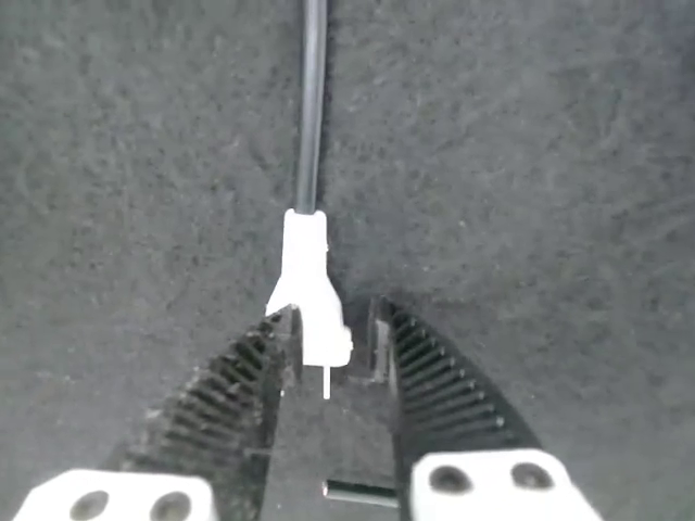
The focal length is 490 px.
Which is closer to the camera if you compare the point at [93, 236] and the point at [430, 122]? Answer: the point at [430, 122]
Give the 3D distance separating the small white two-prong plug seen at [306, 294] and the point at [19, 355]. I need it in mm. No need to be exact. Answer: approx. 97mm
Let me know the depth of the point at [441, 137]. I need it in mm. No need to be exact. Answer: approx. 113mm
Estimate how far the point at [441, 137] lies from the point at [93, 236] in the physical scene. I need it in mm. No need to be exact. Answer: approx. 95mm
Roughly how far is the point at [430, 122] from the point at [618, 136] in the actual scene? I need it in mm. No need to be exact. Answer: approx. 42mm
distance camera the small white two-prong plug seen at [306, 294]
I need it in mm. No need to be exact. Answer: approx. 129mm
